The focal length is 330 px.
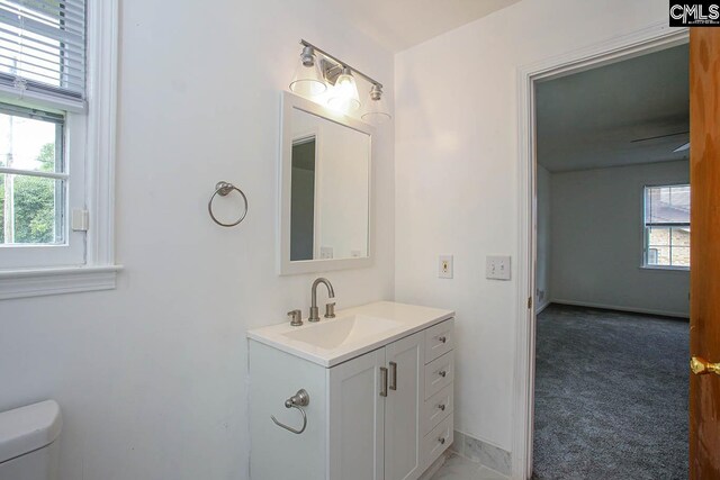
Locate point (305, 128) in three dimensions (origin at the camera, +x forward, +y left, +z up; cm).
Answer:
(159, 26, 53)

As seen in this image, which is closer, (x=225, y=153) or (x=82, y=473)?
(x=82, y=473)

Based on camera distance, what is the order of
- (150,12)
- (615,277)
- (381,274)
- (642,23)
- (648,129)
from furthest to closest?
1. (615,277)
2. (648,129)
3. (381,274)
4. (642,23)
5. (150,12)

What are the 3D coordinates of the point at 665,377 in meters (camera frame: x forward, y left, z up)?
(3.00, -2.74, -1.23)

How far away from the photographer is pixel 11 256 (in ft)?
2.92

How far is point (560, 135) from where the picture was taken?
4.02m

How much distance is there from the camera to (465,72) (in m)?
1.88

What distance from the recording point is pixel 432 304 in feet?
6.61

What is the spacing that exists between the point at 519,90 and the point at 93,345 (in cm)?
205

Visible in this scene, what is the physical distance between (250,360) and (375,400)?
53cm

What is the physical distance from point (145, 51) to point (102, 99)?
0.23 m

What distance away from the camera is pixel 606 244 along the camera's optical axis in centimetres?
570

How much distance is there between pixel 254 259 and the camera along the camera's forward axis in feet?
4.60

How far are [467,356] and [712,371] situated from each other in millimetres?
1186

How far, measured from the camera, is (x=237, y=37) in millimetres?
1347

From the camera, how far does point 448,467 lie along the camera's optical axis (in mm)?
1790

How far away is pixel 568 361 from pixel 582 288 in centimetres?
324

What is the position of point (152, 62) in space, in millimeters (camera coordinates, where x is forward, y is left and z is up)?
(1117, 693, 594)

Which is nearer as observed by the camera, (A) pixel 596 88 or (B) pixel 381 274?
(B) pixel 381 274

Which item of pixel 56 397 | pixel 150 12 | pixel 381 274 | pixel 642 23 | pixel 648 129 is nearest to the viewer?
pixel 56 397

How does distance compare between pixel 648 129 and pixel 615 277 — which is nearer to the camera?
pixel 648 129

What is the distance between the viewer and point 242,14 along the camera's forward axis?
53.6 inches

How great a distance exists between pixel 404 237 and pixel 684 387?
109 inches
